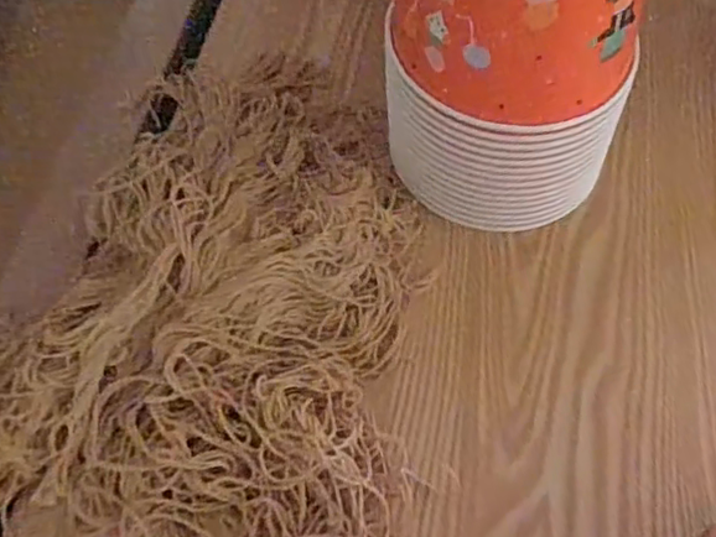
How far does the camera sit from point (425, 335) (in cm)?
46.4

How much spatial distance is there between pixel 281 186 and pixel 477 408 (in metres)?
0.193

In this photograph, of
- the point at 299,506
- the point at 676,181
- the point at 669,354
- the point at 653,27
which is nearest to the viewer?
the point at 299,506

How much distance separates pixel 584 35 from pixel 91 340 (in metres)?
0.314

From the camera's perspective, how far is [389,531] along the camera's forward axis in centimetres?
40.6

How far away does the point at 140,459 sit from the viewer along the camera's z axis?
408mm

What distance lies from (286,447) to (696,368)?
0.854 ft

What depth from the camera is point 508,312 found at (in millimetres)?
469

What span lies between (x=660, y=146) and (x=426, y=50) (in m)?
0.236

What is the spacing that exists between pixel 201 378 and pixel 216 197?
11.4 cm

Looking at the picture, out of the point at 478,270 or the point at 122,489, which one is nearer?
the point at 122,489

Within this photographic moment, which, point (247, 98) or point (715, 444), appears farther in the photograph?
point (247, 98)

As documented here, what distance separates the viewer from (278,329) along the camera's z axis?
44.1 cm

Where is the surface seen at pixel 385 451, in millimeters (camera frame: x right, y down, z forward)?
(19, 106, 427)

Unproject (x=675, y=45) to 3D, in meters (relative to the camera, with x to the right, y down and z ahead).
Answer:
(0.274, -0.194, 0.574)

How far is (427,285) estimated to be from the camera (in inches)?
18.88

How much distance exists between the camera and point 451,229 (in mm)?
503

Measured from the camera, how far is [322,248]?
45.6 cm

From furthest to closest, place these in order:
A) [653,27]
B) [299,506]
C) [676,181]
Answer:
[653,27]
[676,181]
[299,506]

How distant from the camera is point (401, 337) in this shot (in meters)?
0.463

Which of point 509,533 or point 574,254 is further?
point 574,254

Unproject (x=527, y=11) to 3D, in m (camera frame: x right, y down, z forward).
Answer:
(0.085, -0.130, 0.345)

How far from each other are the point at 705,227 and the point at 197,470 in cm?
37.2
